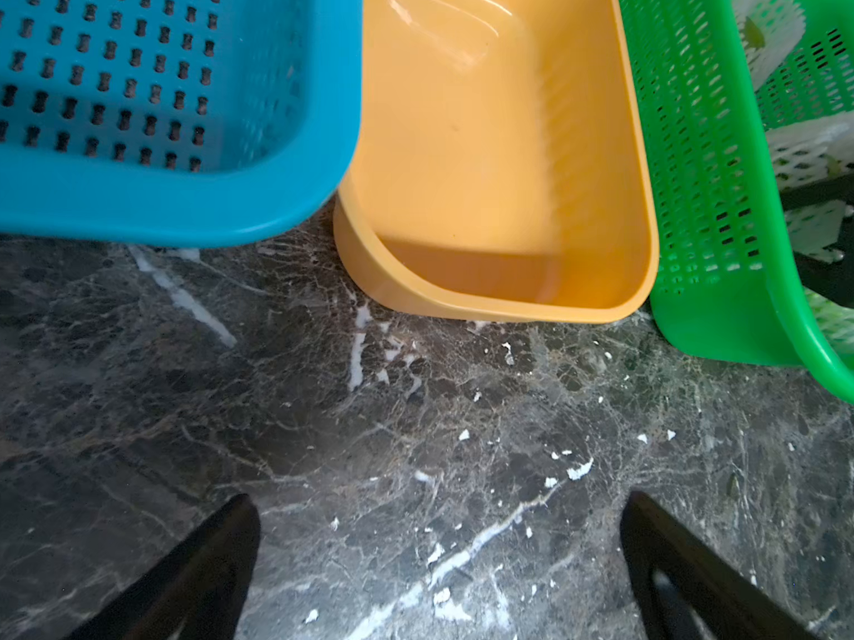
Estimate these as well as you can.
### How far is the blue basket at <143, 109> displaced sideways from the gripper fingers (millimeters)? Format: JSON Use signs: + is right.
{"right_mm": -126}

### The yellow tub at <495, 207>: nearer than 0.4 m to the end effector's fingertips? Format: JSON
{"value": true}

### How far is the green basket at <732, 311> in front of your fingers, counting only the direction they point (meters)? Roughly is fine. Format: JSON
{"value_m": 0.12}

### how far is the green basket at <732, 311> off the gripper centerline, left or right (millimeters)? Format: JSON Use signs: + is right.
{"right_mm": 167}

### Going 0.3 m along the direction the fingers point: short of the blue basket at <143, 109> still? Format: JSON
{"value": false}

